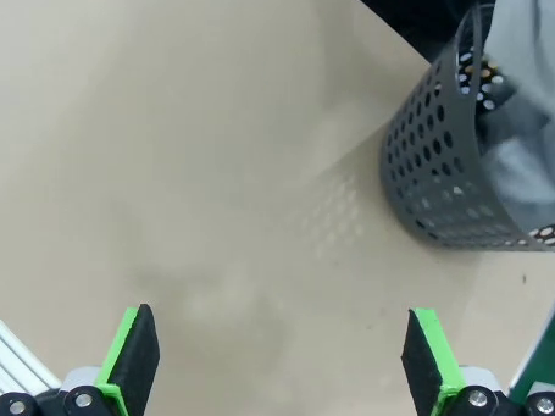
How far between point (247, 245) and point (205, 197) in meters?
0.07

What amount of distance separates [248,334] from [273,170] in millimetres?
177

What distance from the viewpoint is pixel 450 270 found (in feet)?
1.67

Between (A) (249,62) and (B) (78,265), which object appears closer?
(B) (78,265)

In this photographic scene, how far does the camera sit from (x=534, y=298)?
53.4 cm

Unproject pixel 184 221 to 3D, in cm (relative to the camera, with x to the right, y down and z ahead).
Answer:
(-9.5, 1.4, 45.0)

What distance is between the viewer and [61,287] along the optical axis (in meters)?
0.41

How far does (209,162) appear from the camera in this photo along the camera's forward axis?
1.533 feet

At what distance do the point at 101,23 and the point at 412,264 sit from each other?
465 millimetres

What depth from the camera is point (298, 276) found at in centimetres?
46.6

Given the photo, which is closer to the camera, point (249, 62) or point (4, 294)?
point (4, 294)

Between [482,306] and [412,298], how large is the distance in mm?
106

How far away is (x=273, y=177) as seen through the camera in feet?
1.58

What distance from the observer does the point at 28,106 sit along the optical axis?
1.419 ft

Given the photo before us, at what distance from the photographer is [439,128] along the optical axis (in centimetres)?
34.6

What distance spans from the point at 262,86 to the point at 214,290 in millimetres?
236

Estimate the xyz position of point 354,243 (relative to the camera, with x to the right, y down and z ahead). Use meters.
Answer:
(0.085, 0.039, 0.487)

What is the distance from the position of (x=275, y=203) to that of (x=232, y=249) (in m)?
0.07

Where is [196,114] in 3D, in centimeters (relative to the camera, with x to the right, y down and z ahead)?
(-8.8, -10.3, 47.5)

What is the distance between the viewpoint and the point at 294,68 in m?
0.51
